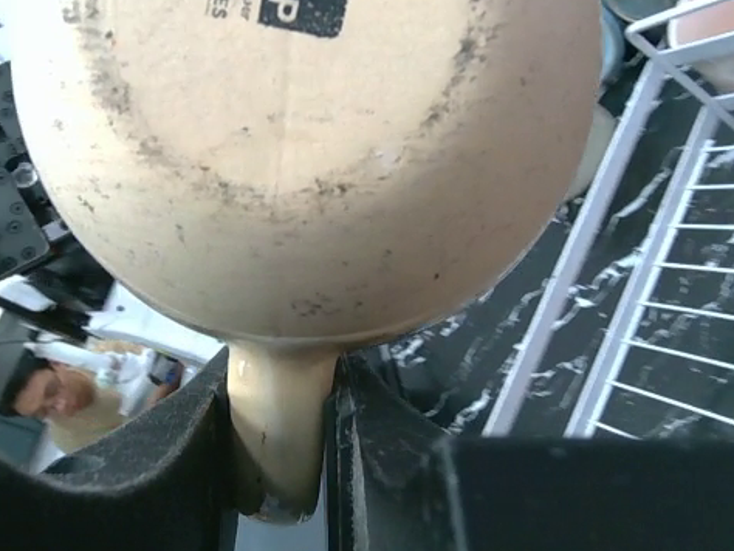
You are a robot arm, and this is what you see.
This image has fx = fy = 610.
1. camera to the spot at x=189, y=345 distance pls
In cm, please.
About 63.0 centimetres from the camera.
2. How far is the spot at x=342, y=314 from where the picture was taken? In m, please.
I'd say 0.102 metres.
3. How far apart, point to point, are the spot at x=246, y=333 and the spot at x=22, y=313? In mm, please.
The distance is about 616 millimetres.
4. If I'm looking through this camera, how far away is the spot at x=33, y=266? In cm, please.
Close to 28.9 centimetres.
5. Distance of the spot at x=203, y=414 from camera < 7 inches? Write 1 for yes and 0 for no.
1
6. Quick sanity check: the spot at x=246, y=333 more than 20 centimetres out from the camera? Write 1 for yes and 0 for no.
0
